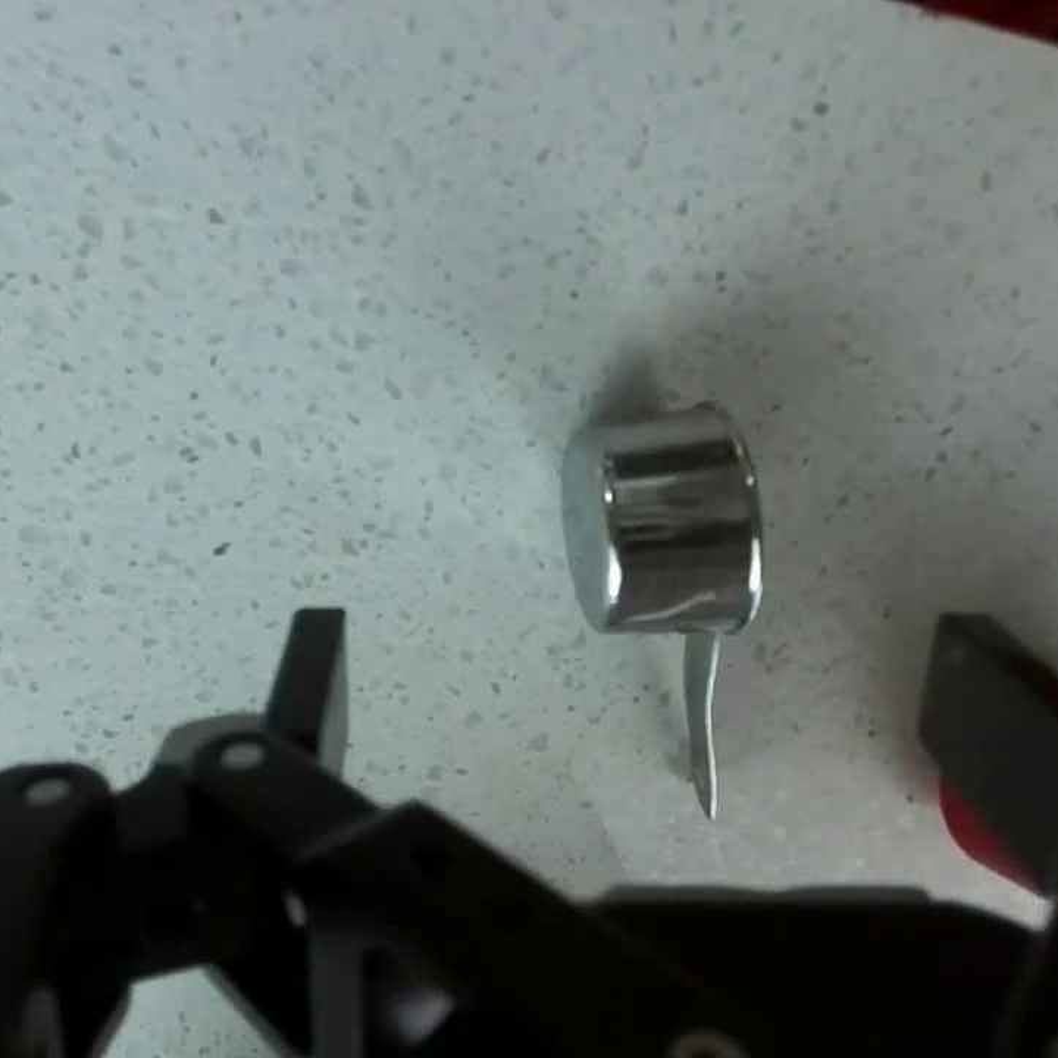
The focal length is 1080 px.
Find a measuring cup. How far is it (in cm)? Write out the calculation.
Pixel: (667, 523)
Edge pixels: (586, 621), (759, 604)
Apparent size = sqrt((759 - 586)^2 + (621 - 604)^2) = 174 px
Physical size: about 3.8 cm
Distance from the camera = focal length * physical size / apparent size = 1080 * 3.8 / 174 = 23.6 cm
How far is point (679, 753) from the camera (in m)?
0.30
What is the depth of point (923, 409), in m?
0.28
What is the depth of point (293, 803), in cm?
10.7
